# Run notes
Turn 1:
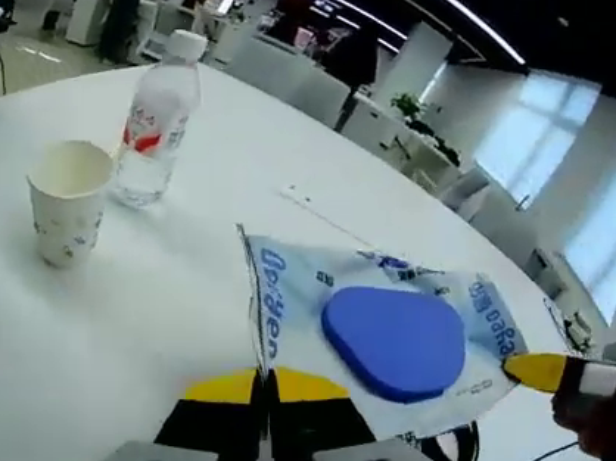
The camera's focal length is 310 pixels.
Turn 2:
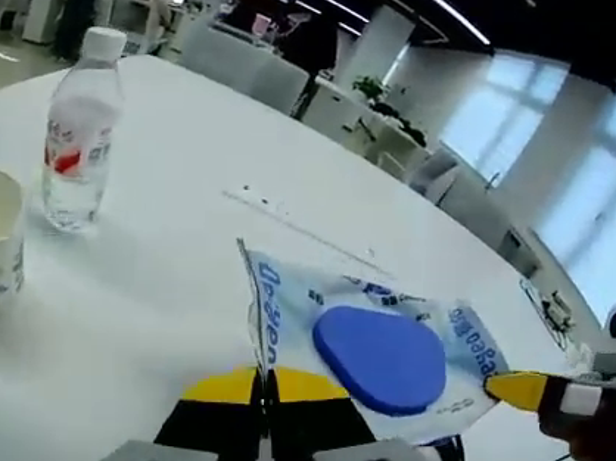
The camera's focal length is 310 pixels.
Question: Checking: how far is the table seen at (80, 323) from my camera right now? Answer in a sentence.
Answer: The depth at the table seen at (80, 323) is 6.8 in.

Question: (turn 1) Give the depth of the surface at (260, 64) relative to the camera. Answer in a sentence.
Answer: The depth at the surface at (260, 64) is 39.4 in.

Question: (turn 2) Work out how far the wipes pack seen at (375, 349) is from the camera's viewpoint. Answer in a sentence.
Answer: Looking through the camera, the wipes pack seen at (375, 349) is about 6.6 in away.

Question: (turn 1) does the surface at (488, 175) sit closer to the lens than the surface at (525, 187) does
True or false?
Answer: False.

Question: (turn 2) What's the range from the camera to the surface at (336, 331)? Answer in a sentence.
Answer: The distance between the camera and the surface at (336, 331) comes out to 6.5 in.

